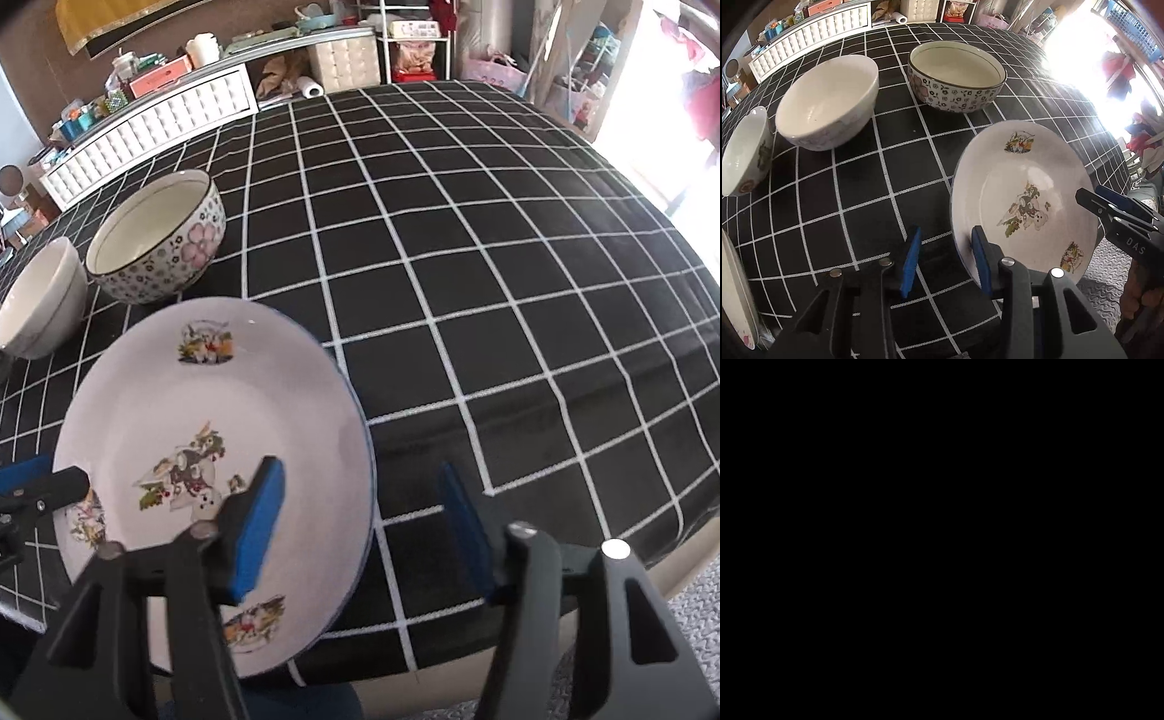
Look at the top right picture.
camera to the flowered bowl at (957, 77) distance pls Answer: 178 millimeters
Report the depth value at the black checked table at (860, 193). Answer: 140 millimeters
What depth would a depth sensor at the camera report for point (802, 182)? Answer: 130 millimeters
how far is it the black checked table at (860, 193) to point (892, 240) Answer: 51 millimeters
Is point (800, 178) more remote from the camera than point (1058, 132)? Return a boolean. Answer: false
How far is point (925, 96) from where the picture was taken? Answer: 144 millimeters
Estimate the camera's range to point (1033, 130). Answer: 159 millimeters
